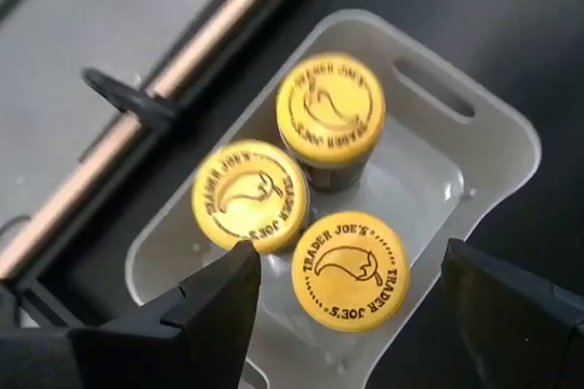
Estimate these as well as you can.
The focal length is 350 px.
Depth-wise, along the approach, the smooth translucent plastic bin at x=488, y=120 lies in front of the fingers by 4 inches.
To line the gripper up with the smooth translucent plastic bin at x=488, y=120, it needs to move 3 inches to the right.
